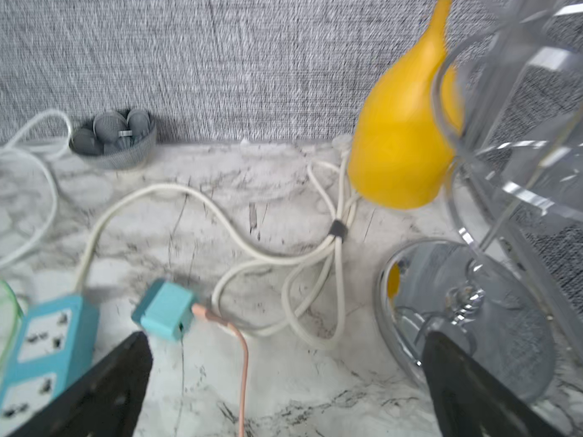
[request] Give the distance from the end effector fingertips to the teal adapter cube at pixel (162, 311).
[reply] ~200 millimetres
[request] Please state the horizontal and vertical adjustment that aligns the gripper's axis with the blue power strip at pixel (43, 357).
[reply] left by 198 millimetres and down by 125 millimetres
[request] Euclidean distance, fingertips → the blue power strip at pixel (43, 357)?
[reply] ~249 millimetres
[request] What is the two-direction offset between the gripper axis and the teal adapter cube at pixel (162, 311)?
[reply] left by 114 millimetres and down by 115 millimetres
